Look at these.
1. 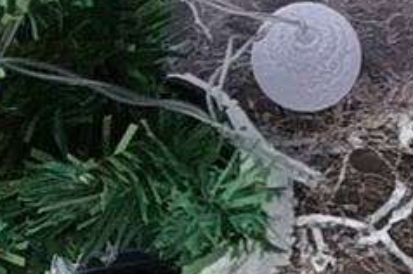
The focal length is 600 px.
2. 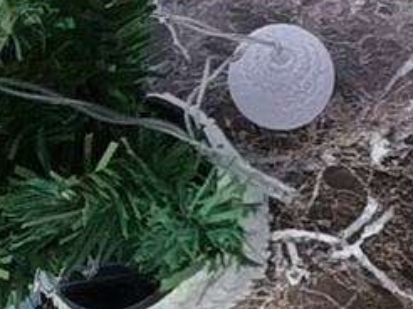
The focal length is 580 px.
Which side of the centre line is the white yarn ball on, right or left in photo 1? right
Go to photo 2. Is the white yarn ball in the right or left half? right
